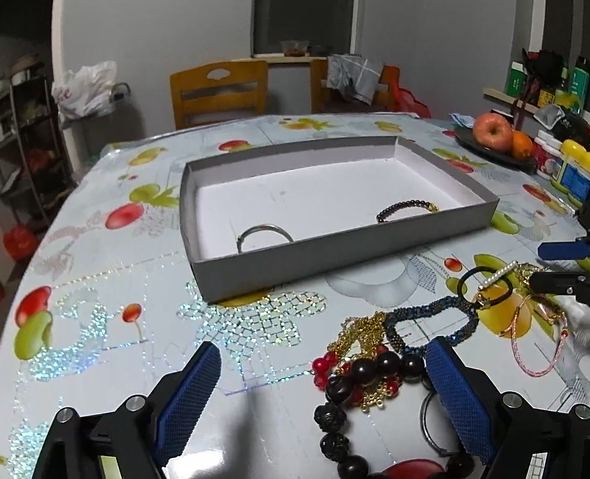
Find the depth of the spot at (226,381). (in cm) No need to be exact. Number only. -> 14
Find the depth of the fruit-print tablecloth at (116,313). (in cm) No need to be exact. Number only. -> 18
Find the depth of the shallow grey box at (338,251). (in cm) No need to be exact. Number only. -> 20
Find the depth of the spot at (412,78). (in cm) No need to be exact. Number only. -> 132
